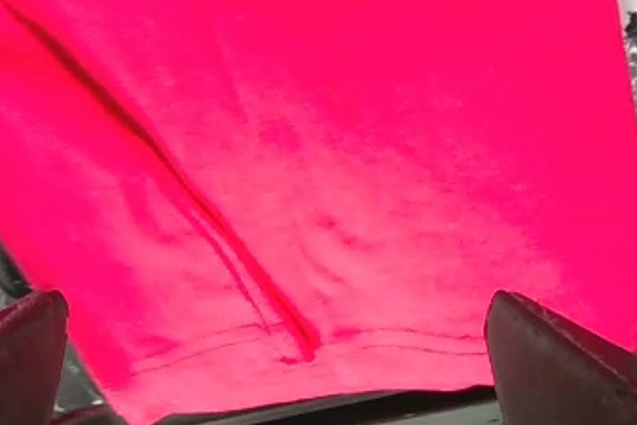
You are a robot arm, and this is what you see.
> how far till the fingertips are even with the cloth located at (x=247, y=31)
9.9cm
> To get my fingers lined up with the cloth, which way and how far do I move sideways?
left 0.8cm
